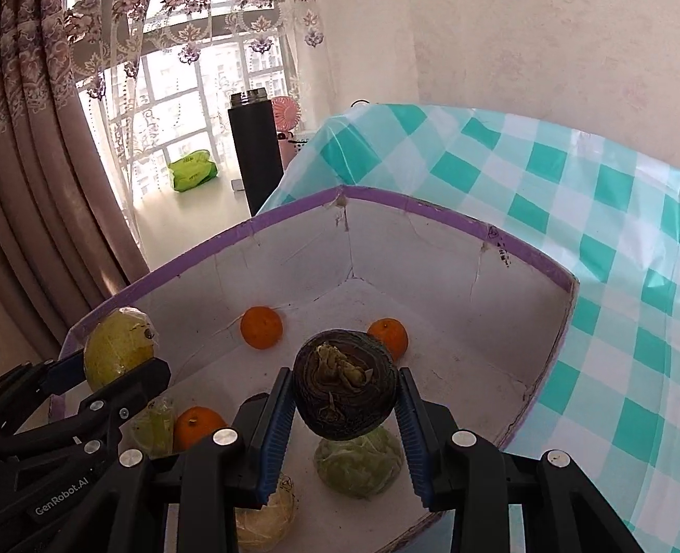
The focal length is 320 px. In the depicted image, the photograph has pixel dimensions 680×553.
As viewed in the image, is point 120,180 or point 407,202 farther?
point 120,180

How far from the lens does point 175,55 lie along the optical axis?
69.5 centimetres

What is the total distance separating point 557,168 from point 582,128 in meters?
0.427

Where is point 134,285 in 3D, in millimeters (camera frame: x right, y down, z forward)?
(-174, 5, 232)

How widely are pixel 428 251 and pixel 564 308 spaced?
0.443ft

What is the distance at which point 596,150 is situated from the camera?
1.083ft

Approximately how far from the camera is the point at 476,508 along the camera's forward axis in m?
0.049

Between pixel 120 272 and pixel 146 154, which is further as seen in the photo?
pixel 146 154

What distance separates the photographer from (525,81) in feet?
2.127

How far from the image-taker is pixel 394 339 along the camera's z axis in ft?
0.866

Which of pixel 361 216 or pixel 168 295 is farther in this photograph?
pixel 361 216

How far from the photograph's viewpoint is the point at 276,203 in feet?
1.069

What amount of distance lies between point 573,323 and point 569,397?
3.98 inches

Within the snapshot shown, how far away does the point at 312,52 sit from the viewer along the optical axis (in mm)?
855

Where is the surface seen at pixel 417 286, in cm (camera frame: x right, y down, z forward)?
(7.5, 0.9, 30.7)

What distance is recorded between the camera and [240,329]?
0.997 feet

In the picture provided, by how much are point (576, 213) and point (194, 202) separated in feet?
2.454

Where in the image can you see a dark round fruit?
[346,388]
